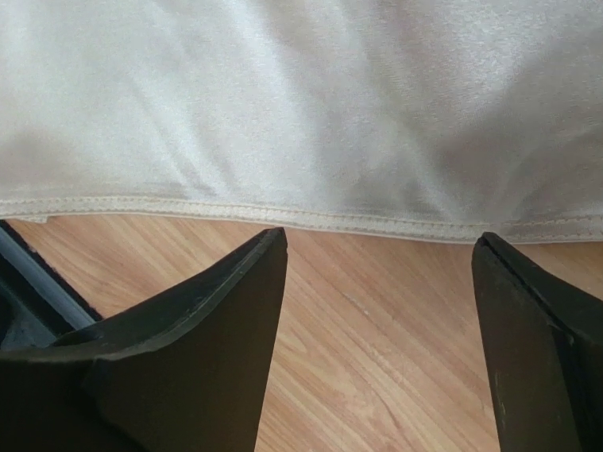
To line the gripper up with the cloth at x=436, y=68, it needs to move 1.7 cm right.
Projected onto the approach axis, the distance from the fingertips to the cloth comes to 3.5 cm.
